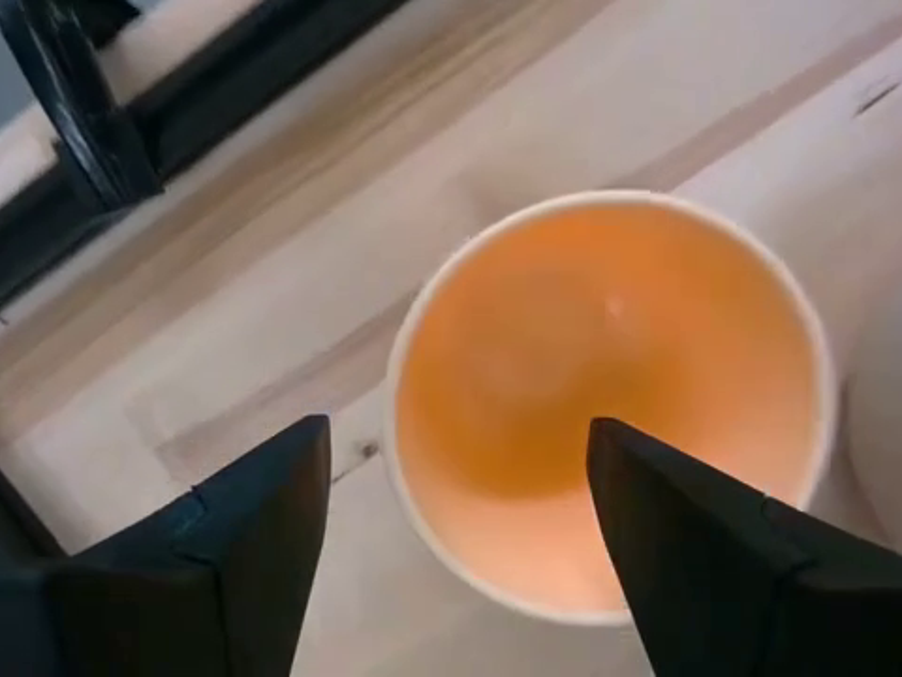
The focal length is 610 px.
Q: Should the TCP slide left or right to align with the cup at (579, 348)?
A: Hmm, right.
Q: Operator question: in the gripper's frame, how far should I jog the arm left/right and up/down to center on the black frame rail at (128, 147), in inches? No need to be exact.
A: The sideways and vertical offset from the gripper's axis to the black frame rail at (128, 147) is 4 inches left and 2 inches up.
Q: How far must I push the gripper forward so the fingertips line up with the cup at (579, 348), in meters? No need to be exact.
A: The cup at (579, 348): 0.08 meters.
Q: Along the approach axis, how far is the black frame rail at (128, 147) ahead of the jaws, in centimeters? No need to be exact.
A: About 9 centimeters, forward only.
